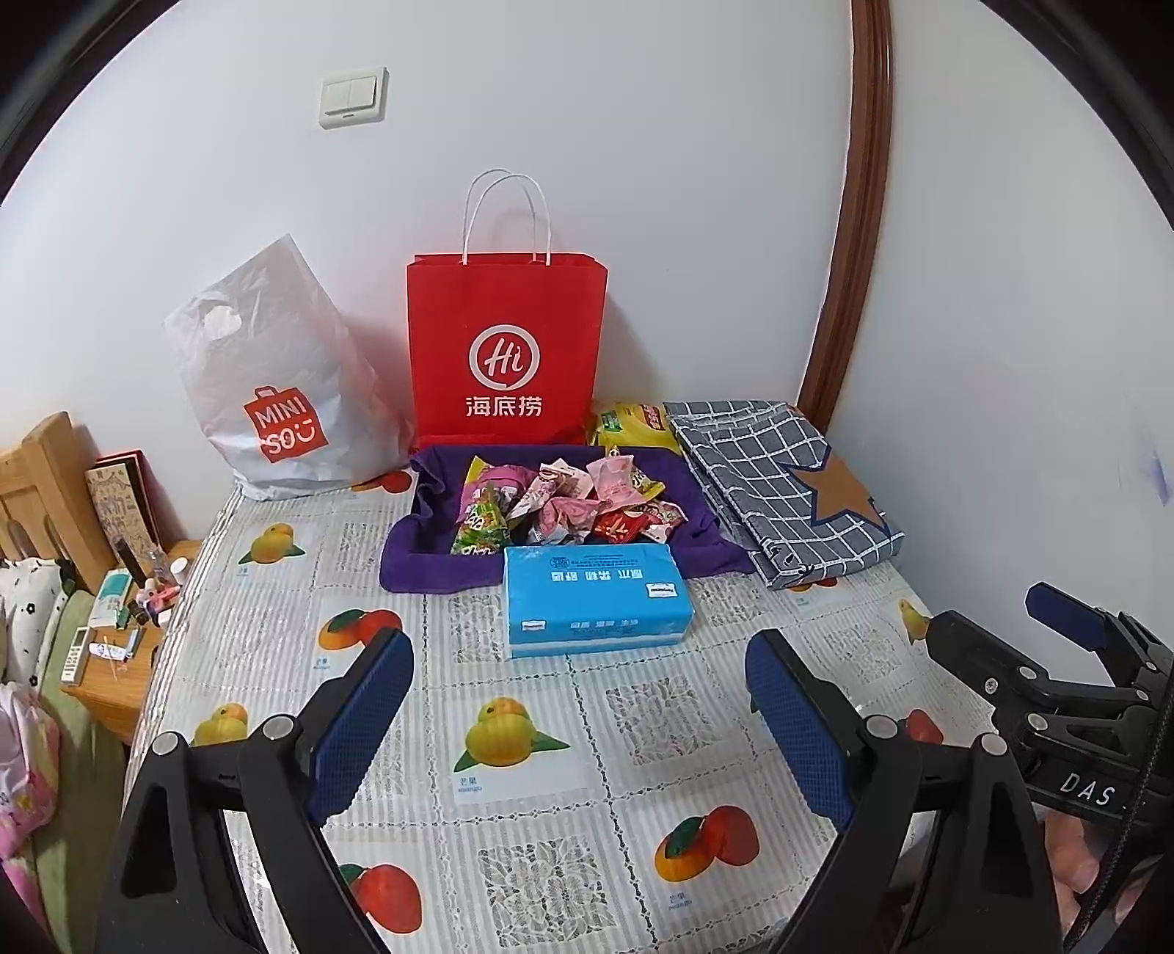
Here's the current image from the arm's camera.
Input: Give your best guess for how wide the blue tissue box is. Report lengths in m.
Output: 0.094 m
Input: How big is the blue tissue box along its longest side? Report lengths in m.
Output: 0.153 m
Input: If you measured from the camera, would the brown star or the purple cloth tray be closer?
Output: The purple cloth tray
